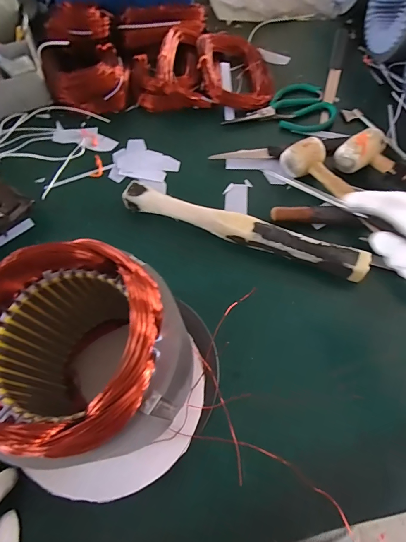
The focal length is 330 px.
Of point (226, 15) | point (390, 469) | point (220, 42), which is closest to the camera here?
point (390, 469)

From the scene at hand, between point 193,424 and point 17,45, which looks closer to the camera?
point 193,424

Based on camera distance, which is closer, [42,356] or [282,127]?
[42,356]

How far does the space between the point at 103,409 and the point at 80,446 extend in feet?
0.091

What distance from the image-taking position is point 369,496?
0.308m

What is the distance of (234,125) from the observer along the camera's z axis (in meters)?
0.555

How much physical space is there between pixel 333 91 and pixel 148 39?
1.103 feet

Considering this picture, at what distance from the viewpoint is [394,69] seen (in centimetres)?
62.1

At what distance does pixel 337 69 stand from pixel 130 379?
2.168ft

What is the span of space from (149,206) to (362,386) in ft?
1.124

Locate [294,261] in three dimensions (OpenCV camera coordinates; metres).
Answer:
(0.118, -0.012, 0.422)

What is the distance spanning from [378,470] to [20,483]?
13.84 inches

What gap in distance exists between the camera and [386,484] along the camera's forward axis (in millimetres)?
309

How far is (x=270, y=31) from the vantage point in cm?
66.2

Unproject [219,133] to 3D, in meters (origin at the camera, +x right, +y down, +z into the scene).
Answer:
(0.028, -0.228, 0.553)

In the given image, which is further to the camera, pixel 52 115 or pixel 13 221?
pixel 52 115

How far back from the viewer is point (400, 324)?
35.0cm

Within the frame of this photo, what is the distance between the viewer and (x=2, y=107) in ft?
1.883

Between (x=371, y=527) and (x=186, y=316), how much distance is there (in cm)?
98.2

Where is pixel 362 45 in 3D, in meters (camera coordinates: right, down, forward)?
(0.316, -0.446, 0.652)

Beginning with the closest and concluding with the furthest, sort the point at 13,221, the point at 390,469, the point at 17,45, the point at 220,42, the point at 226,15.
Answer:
the point at 390,469 < the point at 13,221 < the point at 17,45 < the point at 220,42 < the point at 226,15

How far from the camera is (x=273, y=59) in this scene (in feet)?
2.036

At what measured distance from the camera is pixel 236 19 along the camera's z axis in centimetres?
70.1
